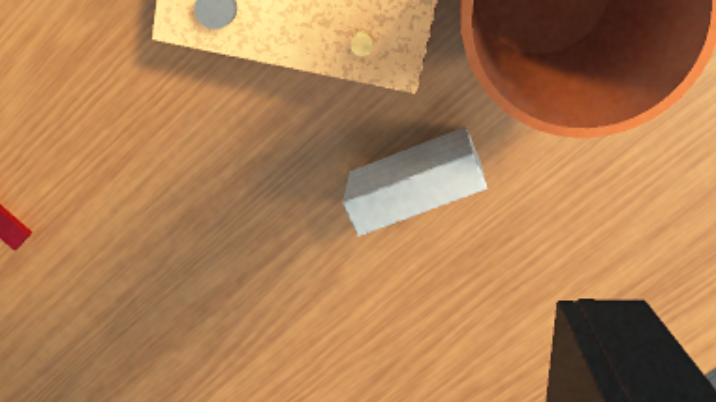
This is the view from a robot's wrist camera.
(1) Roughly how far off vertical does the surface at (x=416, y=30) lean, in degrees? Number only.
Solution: 90
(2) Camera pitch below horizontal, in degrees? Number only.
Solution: 69
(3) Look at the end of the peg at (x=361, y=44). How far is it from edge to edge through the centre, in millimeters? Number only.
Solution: 11
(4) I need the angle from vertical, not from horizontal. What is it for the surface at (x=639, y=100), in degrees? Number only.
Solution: 3
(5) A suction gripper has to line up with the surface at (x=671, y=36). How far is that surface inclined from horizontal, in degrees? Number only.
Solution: 86
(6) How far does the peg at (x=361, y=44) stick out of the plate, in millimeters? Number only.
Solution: 9
